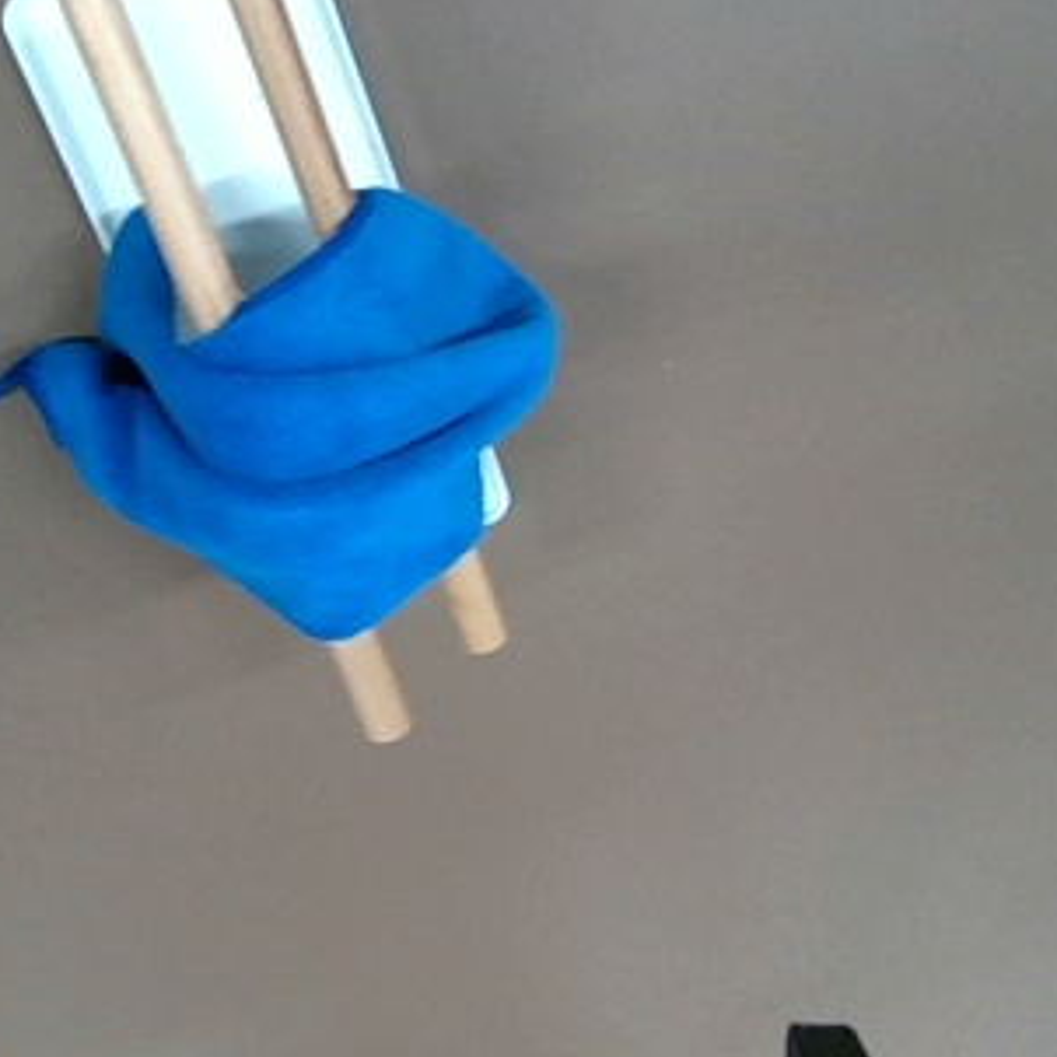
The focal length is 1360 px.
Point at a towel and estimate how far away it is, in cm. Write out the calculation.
Pixel: (299, 446)
Endpoints: (147, 526), (370, 191)
Size in the image = sqrt((370 - 147)^2 + (526 - 191)^2) = 402 px
Actual size ≈ 11.9 cm
Distance from the camera = focal length * actual size / size in the image = 1360 * 11.9 / 402 = 40.3 cm
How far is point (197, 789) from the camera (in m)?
0.571
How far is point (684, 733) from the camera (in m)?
0.613
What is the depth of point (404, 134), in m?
0.489
